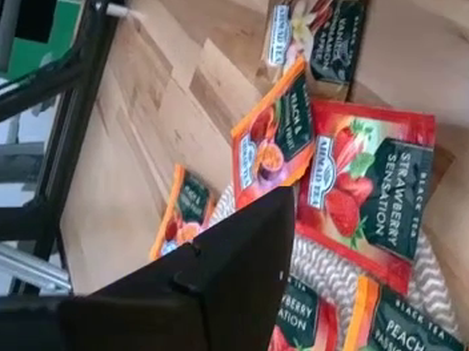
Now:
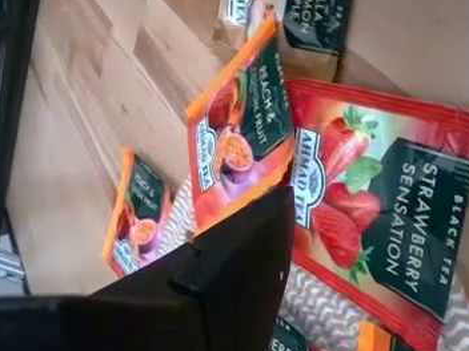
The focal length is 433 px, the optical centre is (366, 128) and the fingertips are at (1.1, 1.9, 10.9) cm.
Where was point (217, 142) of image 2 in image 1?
[256, 151]
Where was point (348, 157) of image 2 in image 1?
[352, 154]
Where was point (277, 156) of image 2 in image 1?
[301, 157]
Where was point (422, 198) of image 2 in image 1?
[400, 177]
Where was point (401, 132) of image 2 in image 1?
[388, 133]
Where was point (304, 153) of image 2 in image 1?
[321, 154]
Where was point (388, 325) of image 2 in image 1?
[378, 276]
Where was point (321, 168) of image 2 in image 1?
[333, 163]
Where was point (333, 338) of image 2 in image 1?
[338, 296]
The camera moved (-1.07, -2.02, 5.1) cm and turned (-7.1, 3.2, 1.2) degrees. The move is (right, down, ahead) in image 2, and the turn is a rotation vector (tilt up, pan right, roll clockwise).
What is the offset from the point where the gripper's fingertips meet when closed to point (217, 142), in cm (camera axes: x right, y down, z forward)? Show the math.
In image 1: (256, 151)
Lens distortion: small
Without the rotation = (256, 151) rotated by (7.1, -3.2, -1.2) degrees = (230, 100)
Disparity in y = 100 − 142 = -42 px
Pixels from centre = 100 − 128 = -28 px
Depth = (focal length × move down − pixels from centre × move ahead) ÷ disparity = (433 × (-2.02) − (-28) × 5.1) ÷ (-42) = (-874.66 − (-142.8)) ÷ (-42) = -731.86 ÷ (-42) = 17.4 cm
Right of the camera = (x − centre x) × depth ÷ focal length = (217 − 366) × 17.4 ÷ 433 = -6.0 cm
Down from the camera = (y − centre y) × depth ÷ focal length = (142 − 128) × 17.4 ÷ 433 = 0.6 cm
From the fingertips = (right, down, depth) − fingertips = (-6.0, 0.6, 17.4) − (1.1, 1.9, 10.9) = (-7.1, -1.3, 6.5) cm
If I closed now, would that point be between the fingertips? no
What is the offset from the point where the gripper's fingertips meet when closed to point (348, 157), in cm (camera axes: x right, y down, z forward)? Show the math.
In image 1: (352, 154)
Lens distortion: small
Without the rotation = (352, 154) rotated by (7.1, -3.2, -1.2) degrees = (328, 101)
Disparity in y = 101 − 157 = -56 px
Pixels from centre = 101 − 128 = -27 px
Depth = (focal length × move down − pixels from centre × move ahead) ÷ disparity = (433 × (-2.02) − (-27) × 5.1) ÷ (-56) = (-874.66 − (-137.7)) ÷ (-56) = -736.96 ÷ (-56) = 13.2 cm
Right of the camera = (x − centre x) × depth ÷ focal length = (348 − 366) × 13.2 ÷ 433 = -0.5 cm
Down from the camera = (y − centre y) × depth ÷ focal length = (157 − 128) × 13.2 ÷ 433 = 0.9 cm
From the fingertips = (right, down, depth) − fingertips = (-0.5, 0.9, 13.2) − (1.1, 1.9, 10.9) = (-1.6, -1.0, 2.3) cm
If I closed now, would that point be between the fingertips? no
